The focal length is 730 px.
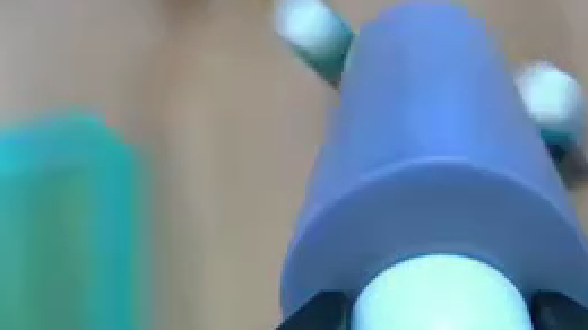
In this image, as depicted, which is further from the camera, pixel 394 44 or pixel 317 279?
pixel 394 44

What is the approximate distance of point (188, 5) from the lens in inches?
22.55

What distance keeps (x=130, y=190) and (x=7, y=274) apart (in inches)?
4.97

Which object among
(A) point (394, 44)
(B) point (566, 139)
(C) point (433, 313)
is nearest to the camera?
(C) point (433, 313)

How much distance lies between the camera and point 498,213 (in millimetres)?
101

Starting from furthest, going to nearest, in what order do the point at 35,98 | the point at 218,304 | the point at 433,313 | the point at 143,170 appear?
the point at 35,98 > the point at 143,170 > the point at 218,304 > the point at 433,313

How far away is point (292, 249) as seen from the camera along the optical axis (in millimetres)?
110

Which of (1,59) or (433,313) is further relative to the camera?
(1,59)

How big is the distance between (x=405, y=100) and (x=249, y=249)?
388 millimetres

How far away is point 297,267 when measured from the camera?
11.0cm

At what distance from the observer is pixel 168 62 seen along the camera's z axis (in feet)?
1.86

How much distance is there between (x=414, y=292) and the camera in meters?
0.09

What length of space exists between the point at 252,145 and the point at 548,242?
0.43 m

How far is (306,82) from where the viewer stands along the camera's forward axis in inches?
20.42

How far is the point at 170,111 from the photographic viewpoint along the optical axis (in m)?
0.56

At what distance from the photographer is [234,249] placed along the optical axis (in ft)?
1.67

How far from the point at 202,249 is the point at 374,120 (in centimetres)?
40.8

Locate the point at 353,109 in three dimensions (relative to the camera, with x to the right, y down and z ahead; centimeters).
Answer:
(1.2, -1.0, 13.9)

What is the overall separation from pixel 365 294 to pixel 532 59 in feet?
1.30

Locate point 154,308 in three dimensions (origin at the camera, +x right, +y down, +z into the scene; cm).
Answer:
(-9.6, 10.1, 52.0)

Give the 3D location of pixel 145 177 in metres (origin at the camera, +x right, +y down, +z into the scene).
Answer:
(-0.106, 0.010, 0.549)

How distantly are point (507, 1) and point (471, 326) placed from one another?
0.43m

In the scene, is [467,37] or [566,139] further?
[566,139]
